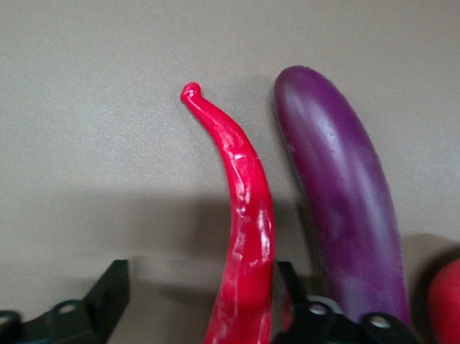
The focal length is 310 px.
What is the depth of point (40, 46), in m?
0.17
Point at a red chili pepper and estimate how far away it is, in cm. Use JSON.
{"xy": [241, 312], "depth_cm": 14.7}
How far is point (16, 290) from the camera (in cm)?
16.1
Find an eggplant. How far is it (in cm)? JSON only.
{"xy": [336, 163], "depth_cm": 14.4}
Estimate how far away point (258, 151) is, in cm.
17.7
